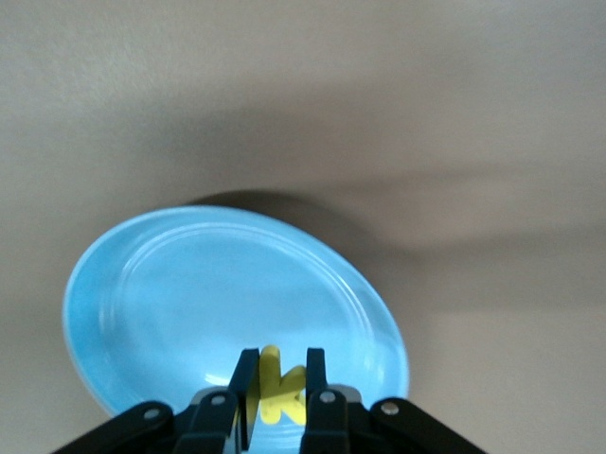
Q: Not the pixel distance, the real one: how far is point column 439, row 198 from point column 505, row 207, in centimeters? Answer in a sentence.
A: A straight line from point column 439, row 198 to point column 505, row 207 would be 3 cm long.
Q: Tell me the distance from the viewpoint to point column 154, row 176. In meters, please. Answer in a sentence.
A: The z-distance from the camera to point column 154, row 176 is 0.19 m.
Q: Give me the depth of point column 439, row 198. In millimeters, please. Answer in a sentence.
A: Along the camera's viewing axis, point column 439, row 198 is 173 mm out.
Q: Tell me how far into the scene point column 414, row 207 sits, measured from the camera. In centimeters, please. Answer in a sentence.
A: Relative to the camera, point column 414, row 207 sits at a depth of 18 cm.
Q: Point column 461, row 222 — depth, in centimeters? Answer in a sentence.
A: In camera coordinates, point column 461, row 222 has a depth of 18 cm.
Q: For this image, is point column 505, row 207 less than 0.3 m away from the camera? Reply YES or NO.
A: YES
